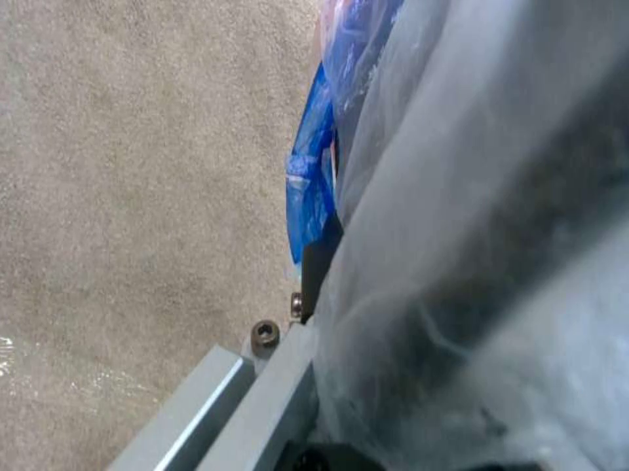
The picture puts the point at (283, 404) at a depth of 73 millimeters.
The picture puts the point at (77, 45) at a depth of 319 millimeters.
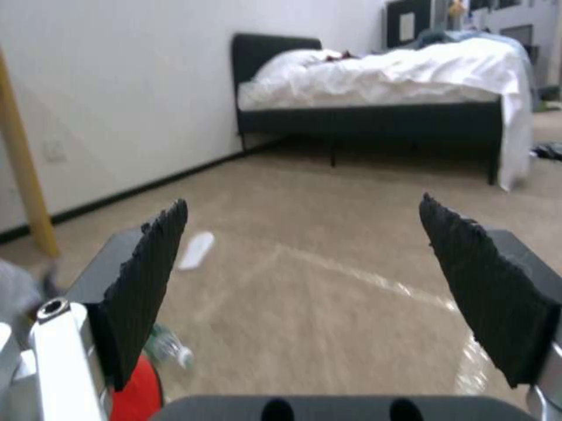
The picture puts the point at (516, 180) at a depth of 1427 millimeters.
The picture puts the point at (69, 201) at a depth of 1763 millimeters.
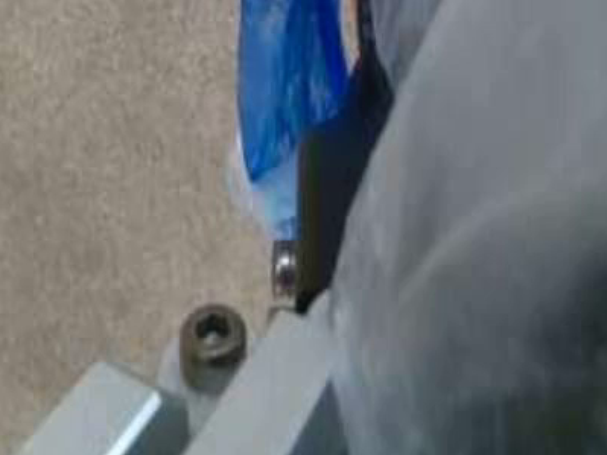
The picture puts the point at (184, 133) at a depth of 378 millimeters.
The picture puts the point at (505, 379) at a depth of 66 millimeters.
